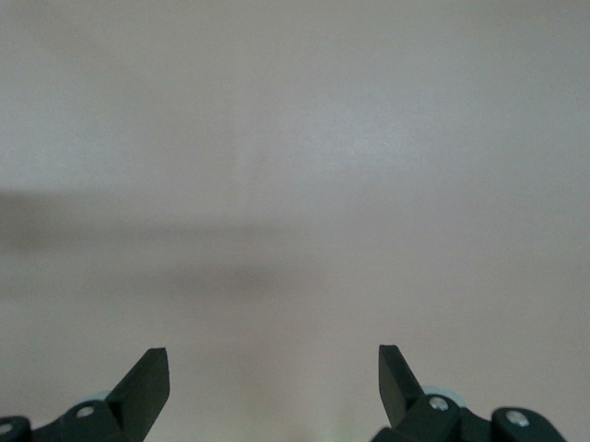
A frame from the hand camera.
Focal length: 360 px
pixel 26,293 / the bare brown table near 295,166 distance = 55.6 cm
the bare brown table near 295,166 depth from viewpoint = 62.3 cm
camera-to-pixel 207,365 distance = 67.8 cm
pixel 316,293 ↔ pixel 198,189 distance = 28.3 cm
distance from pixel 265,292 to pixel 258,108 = 32.8 cm
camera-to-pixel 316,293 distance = 65.4 cm
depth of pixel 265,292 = 65.6 cm
